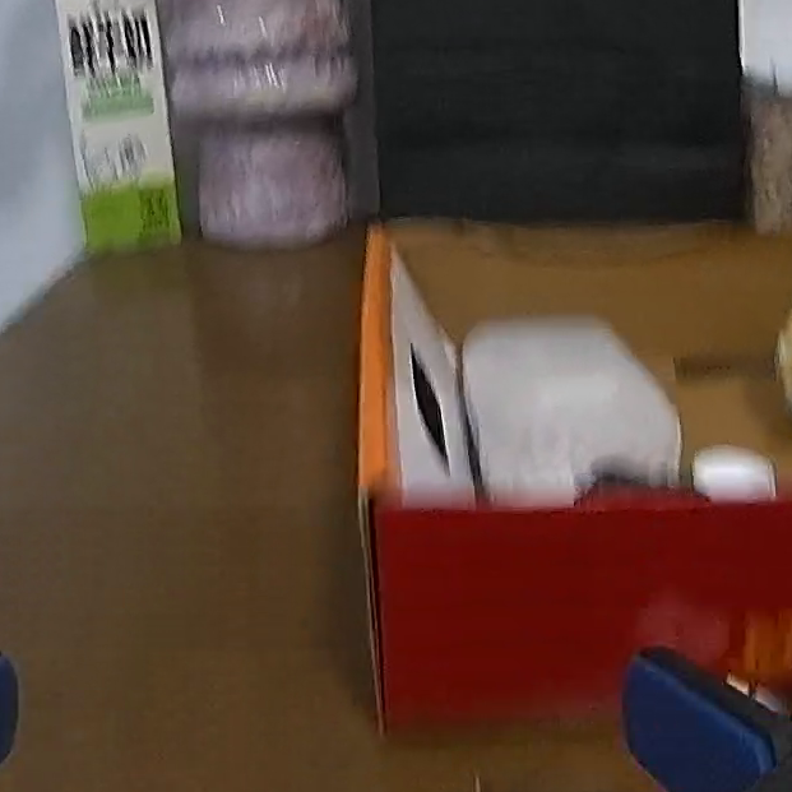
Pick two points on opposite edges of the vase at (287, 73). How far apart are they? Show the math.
True span ≈ 12.9 cm
Edges: (169, 84), (353, 68)
Apparent span = √((353 - 169)² + (84 - 68)²) = 185 px
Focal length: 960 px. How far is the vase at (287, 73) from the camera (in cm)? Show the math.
Depth = focal length · true span / apparent span = 960 · 12.9 / 185 = 66.9 cm
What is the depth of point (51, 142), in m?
0.768
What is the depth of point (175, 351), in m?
0.497
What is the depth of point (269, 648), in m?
0.275
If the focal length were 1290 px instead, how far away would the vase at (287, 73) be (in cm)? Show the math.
Depth = focal length · true span / apparent span = 1290 · 12.9 / 185 = 90.0 cm
